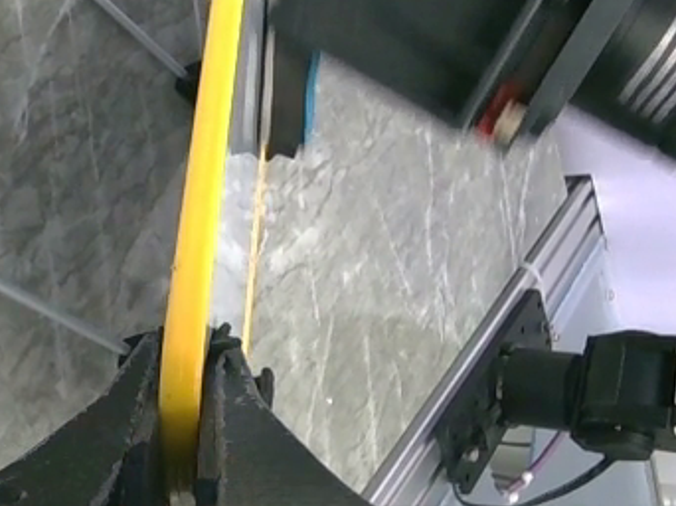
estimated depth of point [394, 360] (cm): 54.1
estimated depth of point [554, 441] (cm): 73.7
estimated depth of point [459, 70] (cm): 25.9
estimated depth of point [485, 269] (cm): 65.6
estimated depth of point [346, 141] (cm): 49.7
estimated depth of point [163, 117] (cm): 37.0
